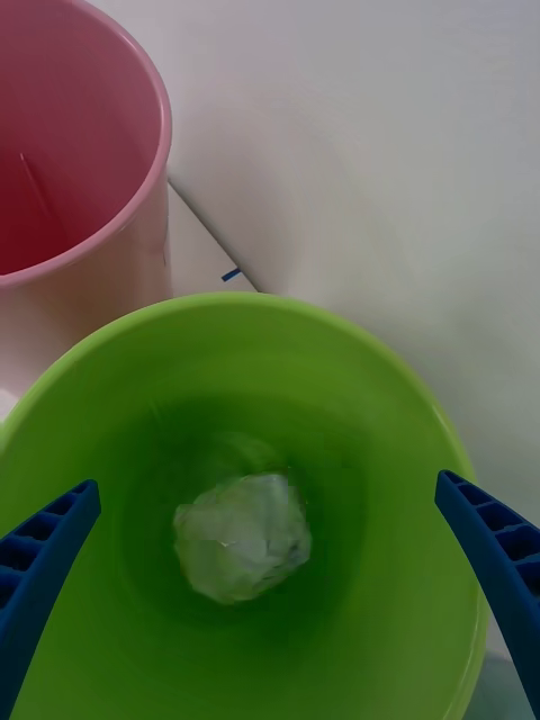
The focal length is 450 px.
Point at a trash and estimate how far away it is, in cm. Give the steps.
Location: (241, 537)
Opposite edges: (182, 568), (303, 508)
Apparent size = √((303 − 182)² + (568 − 508)²) = 135 px
Physical size ≈ 7.6 cm
Depth = focal length × physical size / apparent size = 450 × 7.6 / 135 = 25.3 cm
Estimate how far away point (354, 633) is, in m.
0.184
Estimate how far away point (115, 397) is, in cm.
17.3
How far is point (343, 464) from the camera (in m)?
0.225
